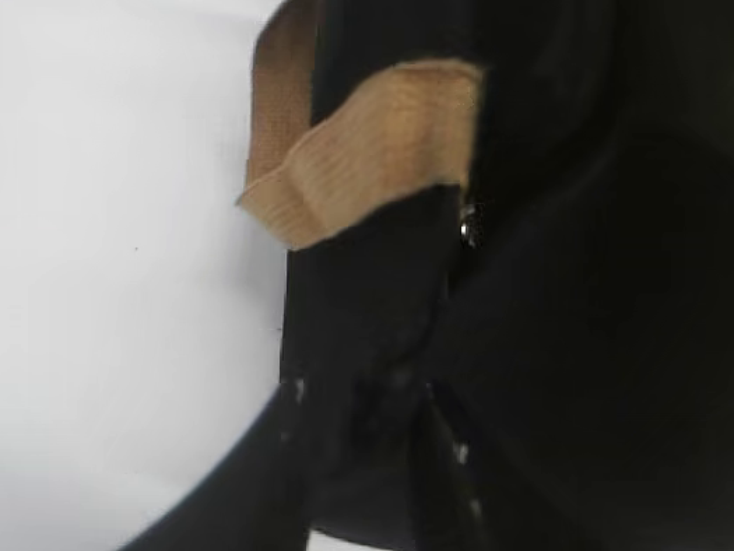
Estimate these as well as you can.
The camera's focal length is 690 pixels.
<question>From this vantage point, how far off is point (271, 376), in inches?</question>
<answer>10.4 inches</answer>
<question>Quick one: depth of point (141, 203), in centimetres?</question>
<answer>29.7 centimetres</answer>
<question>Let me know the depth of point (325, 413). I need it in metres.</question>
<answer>0.108 metres</answer>
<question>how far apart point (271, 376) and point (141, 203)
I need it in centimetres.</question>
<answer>9.9 centimetres</answer>
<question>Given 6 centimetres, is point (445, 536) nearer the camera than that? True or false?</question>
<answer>false</answer>
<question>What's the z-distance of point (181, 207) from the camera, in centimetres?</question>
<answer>29.5 centimetres</answer>
